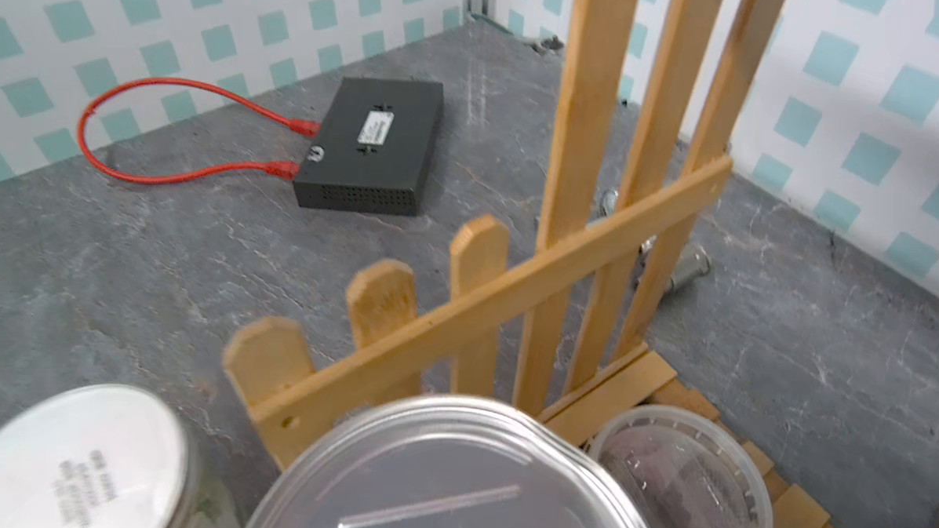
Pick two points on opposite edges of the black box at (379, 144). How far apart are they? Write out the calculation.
Actual size ≈ 10.3 cm
Opposite edges: (314, 140), (433, 149)
Size in the image = √((433 - 314)² + (149 - 140)²) = 119 px
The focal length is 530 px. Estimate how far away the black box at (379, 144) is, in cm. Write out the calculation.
Distance from the camera = focal length · actual size / size in the image = 530 · 10.3 / 119 = 45.9 cm
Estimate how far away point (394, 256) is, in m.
0.401
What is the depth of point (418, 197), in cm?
42.5
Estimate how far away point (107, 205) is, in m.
0.442
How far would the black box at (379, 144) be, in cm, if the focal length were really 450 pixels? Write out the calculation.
Distance from the camera = focal length · actual size / size in the image = 450 · 10.3 / 119 = 38.9 cm
